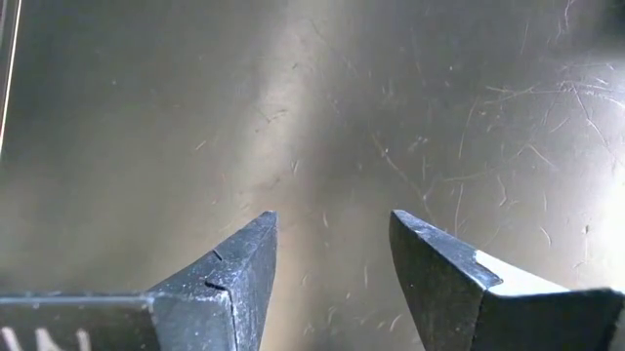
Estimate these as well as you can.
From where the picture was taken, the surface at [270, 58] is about 10 in away.
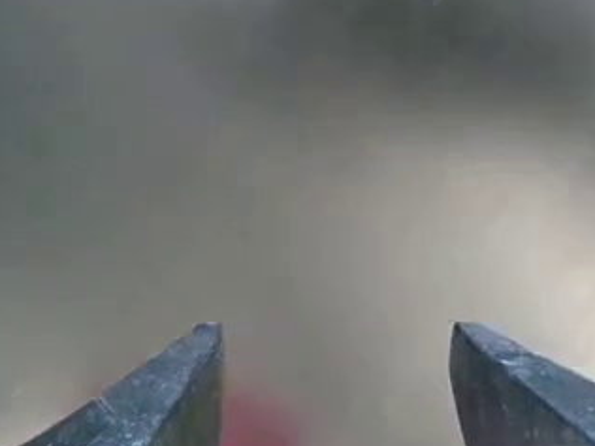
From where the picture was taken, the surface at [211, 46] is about 7 in away.
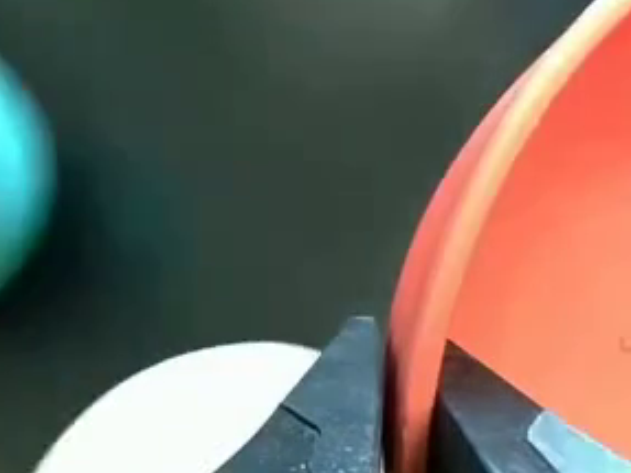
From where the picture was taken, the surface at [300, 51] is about 13 in away.
